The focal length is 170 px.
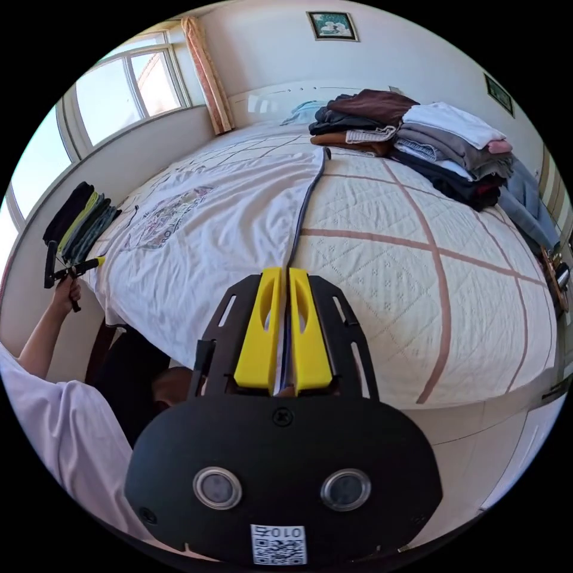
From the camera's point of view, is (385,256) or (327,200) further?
(327,200)

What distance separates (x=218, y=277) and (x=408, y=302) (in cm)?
22.2

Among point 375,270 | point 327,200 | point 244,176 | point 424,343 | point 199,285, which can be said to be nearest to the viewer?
point 424,343

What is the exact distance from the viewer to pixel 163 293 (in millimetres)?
217

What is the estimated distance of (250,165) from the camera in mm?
423

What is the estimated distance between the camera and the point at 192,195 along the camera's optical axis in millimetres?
338

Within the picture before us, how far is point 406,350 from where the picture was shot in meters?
0.14

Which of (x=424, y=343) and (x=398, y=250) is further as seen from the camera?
(x=398, y=250)

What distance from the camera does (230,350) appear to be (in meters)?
0.07

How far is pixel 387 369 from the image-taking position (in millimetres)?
137

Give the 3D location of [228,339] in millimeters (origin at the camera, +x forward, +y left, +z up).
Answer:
(73, 27, -22)

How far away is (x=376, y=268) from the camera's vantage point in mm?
171

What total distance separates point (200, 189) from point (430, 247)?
1.632 feet

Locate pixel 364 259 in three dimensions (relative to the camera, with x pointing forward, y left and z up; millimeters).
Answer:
(179, -89, 37)

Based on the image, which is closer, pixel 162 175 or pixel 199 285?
pixel 199 285

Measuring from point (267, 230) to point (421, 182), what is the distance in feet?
1.35

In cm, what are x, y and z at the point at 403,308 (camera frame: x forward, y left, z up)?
(14.7, -11.9, -1.7)

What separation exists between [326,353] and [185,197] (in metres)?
0.47

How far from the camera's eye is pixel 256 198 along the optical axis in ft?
0.90

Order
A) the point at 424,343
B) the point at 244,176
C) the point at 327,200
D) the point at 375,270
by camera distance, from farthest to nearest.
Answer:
the point at 244,176, the point at 327,200, the point at 375,270, the point at 424,343

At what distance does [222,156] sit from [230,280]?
30.86 inches

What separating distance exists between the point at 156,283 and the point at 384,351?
0.32 metres

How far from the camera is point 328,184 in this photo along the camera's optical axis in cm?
28.1
